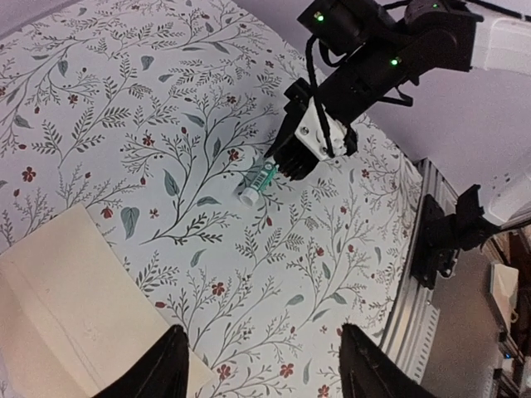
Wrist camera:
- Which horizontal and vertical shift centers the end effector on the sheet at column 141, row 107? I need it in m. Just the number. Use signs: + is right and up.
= -0.150, 0.050
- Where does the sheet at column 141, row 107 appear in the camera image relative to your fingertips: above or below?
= above
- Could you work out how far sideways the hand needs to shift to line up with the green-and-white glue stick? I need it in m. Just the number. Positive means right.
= -0.017
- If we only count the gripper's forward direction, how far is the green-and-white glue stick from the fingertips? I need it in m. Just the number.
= 0.236
